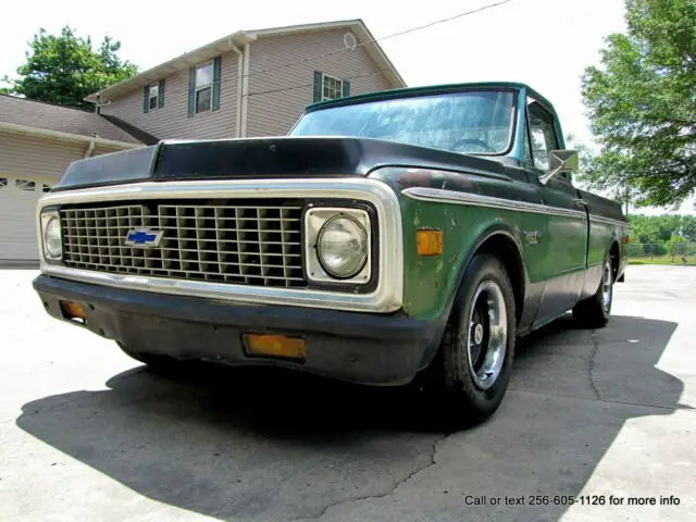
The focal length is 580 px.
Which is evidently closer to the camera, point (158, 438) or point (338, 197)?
point (338, 197)

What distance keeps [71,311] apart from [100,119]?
639 inches

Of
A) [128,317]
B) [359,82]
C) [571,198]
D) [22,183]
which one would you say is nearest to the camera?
[128,317]

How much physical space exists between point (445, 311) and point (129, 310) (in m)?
1.32

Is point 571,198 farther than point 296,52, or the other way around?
point 296,52

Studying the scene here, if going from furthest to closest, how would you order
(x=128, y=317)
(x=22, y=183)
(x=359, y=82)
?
(x=359, y=82) → (x=22, y=183) → (x=128, y=317)

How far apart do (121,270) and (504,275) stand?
6.03ft

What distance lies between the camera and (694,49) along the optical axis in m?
21.8

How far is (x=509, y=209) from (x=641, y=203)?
85.1ft

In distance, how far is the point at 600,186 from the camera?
26.1m

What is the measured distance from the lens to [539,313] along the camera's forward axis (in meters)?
3.51

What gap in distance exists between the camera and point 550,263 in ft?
11.6

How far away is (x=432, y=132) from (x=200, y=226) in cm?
170

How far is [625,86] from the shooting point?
77.2 ft

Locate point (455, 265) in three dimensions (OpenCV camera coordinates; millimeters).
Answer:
(429, 20, 2311)

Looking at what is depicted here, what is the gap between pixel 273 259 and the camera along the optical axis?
2252 millimetres

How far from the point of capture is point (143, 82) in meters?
17.6

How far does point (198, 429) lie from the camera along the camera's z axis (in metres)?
2.62

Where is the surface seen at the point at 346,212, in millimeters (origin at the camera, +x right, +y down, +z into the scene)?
(-6, -174, 2078)

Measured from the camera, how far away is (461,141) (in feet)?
11.1

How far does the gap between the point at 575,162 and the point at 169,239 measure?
2.53 metres

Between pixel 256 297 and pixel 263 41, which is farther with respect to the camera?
pixel 263 41

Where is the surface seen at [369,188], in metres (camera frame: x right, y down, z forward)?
(0.07, -0.25, 2.02)
